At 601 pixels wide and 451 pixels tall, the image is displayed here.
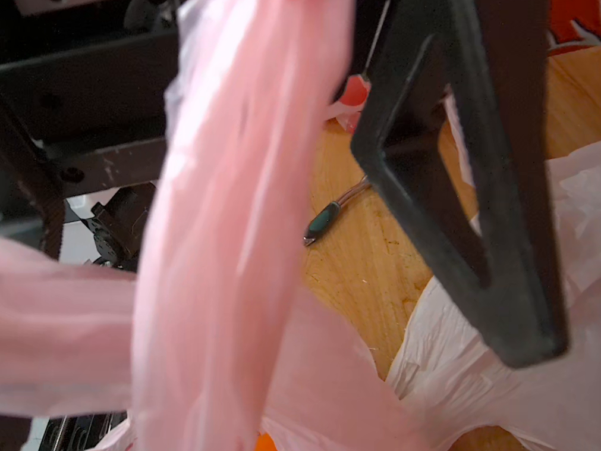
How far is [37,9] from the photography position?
0.086 metres

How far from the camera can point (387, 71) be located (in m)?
0.106

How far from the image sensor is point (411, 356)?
408mm

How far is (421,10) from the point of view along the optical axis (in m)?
0.088

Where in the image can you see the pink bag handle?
(221, 196)

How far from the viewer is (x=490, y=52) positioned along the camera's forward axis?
0.263ft

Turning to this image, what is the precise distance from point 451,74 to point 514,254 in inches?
1.28

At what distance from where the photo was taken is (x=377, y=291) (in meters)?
0.475

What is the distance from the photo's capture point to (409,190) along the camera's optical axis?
0.366ft

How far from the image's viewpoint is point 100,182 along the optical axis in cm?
11.8

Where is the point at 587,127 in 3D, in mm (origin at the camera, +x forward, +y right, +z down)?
(572, 318, -105)

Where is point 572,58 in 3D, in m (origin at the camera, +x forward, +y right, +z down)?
(0.654, 0.346, -0.206)
